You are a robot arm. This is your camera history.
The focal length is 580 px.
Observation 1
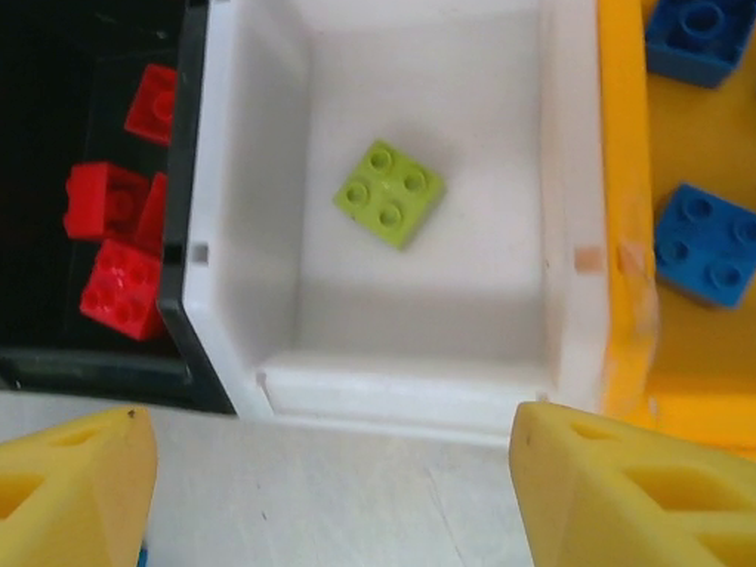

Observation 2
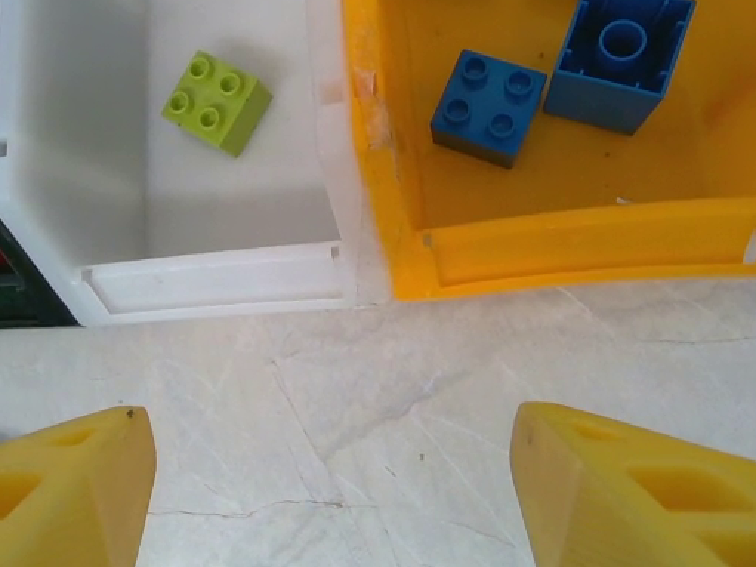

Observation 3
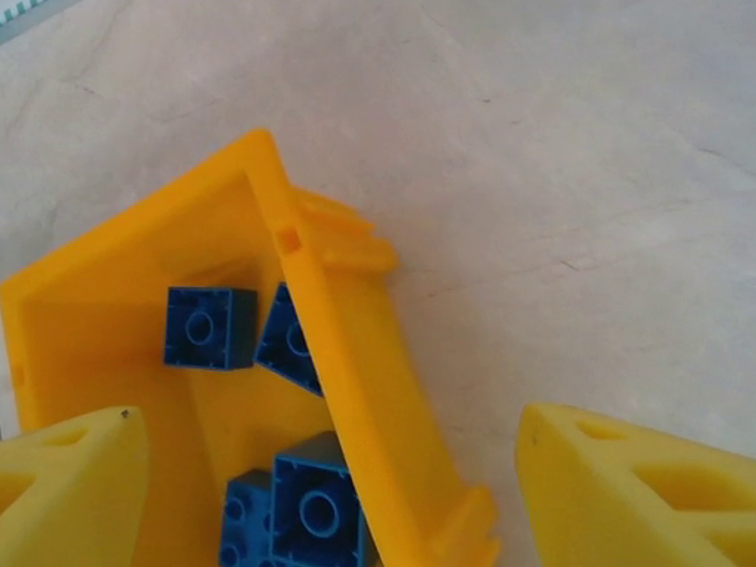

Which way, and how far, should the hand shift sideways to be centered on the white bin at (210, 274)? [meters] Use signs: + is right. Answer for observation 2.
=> -0.040
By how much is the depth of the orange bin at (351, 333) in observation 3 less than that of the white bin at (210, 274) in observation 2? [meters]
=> 0.034
